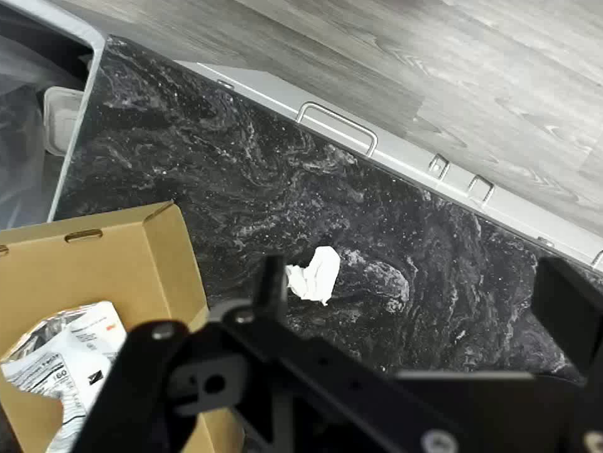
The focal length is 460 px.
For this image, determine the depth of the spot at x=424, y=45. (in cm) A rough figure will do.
I'd say 127 cm.
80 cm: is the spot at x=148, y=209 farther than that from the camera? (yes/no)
no
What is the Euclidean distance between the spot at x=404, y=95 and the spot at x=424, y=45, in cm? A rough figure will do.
Approximately 14 cm.
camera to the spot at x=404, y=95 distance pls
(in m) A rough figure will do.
The camera is 1.31 m from the spot at x=404, y=95.
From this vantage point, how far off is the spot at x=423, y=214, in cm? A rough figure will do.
Approximately 48 cm.
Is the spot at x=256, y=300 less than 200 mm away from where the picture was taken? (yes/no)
yes
